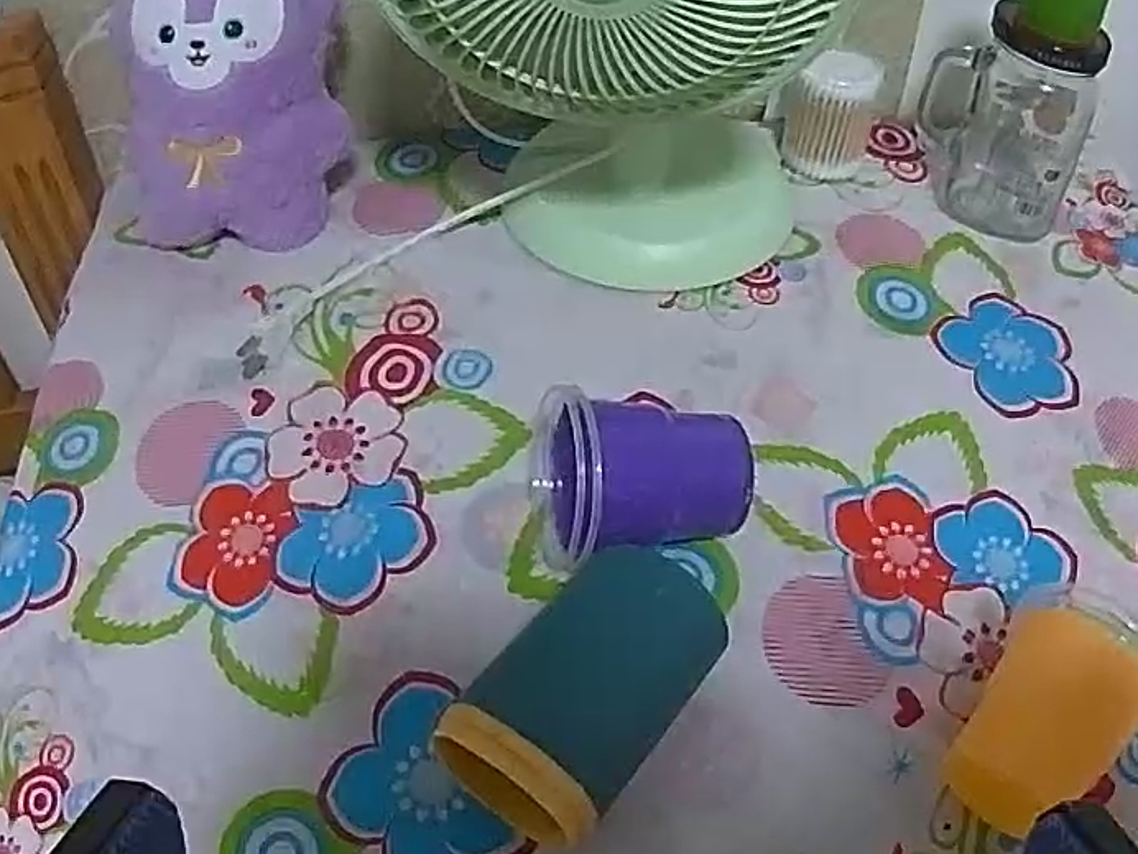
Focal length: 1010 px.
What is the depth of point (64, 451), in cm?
47.3
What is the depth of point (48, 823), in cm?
35.9
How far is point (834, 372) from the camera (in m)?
0.509
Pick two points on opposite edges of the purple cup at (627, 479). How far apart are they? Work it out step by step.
Real span ≈ 9.3 cm
Endpoints: (541, 479), (755, 479)
Apparent span = 755 - 541 = 214 px
